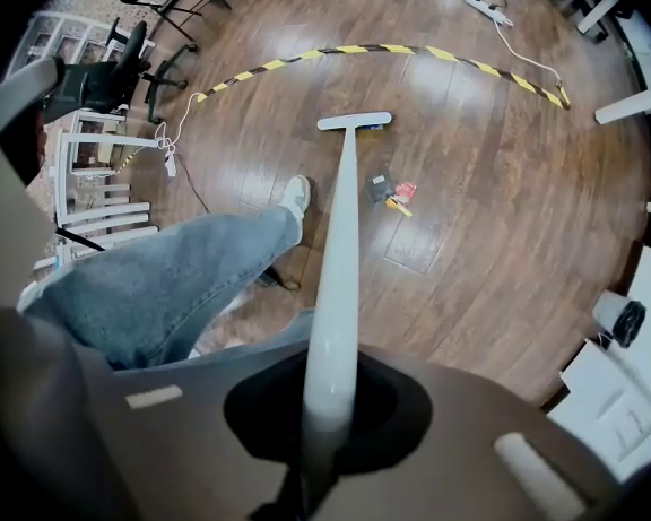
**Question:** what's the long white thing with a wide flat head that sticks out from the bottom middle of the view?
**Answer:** it looks like a cleaning tool with a t-shaped head, maybe a squeegee or a small vacuum.

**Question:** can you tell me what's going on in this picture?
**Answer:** a camera looks down along a white t-shaped tool toward a few small items on a wood-look floor, with someone's leg in jeans to the left and furniture around the edges.

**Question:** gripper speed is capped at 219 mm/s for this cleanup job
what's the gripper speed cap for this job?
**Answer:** the gripper speed is capped at 219 mm/s.

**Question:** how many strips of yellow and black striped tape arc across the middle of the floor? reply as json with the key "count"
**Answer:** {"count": 1}

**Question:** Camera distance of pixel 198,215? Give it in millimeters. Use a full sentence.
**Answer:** From the look of it, pixel 198,215 is 846 mm from the camera.

